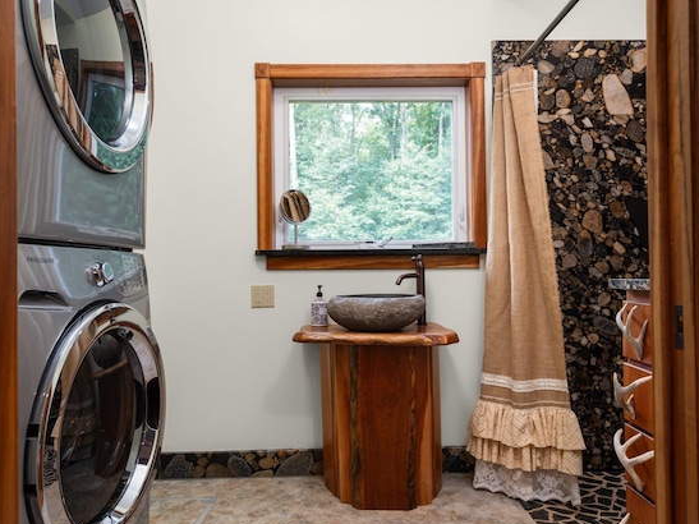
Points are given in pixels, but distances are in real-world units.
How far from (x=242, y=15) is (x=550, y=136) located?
1.56 meters

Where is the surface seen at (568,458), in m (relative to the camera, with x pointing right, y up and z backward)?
(0.87, -0.78, -2.05)

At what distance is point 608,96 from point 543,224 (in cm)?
78

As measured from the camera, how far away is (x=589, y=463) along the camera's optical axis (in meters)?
2.39

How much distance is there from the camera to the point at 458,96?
8.51ft

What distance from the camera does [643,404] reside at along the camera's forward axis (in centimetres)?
130

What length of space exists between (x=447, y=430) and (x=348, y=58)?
1.82 m

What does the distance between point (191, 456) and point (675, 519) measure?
2.19 meters

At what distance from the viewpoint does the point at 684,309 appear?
24.4 inches

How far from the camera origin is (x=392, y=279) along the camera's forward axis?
2476 millimetres

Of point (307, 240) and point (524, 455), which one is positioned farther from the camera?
point (307, 240)

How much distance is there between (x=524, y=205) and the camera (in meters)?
2.25

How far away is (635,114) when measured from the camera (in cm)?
243

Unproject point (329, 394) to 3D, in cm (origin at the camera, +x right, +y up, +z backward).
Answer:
(-9, -56, -222)

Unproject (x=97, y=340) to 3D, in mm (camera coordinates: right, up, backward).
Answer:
(-537, -168, -1125)

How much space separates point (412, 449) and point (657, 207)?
63.0 inches

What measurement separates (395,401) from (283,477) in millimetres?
750

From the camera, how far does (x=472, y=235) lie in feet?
8.22

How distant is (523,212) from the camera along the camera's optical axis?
224cm

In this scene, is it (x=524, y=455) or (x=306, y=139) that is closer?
(x=524, y=455)

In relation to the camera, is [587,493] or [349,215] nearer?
[587,493]
